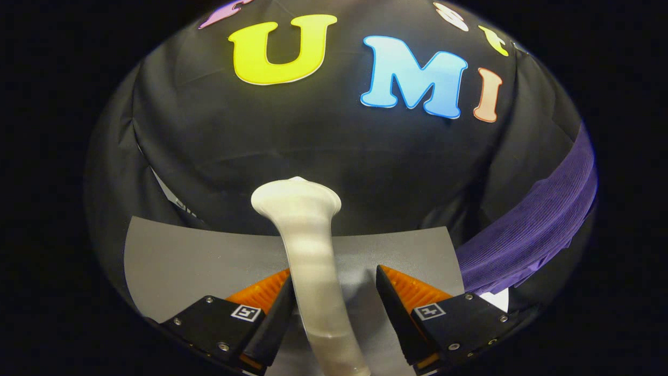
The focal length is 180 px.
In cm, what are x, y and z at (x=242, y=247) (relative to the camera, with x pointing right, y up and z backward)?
(-9.8, -7.1, -16.0)

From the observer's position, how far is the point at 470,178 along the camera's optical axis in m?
0.73

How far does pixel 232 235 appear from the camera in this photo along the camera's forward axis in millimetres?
168

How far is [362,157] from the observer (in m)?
0.61

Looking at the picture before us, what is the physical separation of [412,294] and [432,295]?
1.3 centimetres

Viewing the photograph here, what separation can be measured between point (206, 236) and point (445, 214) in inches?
42.55

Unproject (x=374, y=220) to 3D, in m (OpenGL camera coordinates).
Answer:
(0.203, -0.189, -0.861)

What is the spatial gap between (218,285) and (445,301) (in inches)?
7.77

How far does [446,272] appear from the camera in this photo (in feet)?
0.49

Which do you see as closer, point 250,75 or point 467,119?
point 250,75

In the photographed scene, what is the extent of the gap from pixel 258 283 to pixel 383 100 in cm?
55.8

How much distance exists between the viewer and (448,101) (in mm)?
435

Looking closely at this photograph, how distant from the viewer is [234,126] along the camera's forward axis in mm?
453

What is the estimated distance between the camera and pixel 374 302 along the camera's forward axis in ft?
0.43

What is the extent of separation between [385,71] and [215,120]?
526mm

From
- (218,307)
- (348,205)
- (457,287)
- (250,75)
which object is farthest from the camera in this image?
(348,205)

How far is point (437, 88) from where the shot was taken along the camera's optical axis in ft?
1.32

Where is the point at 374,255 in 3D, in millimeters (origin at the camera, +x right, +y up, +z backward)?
(43, -82, -170)

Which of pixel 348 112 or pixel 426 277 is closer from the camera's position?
pixel 426 277

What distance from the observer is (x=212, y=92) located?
0.34 metres

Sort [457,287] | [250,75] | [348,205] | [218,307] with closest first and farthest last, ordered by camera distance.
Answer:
[218,307], [457,287], [250,75], [348,205]

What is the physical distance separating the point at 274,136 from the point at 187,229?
42.5cm
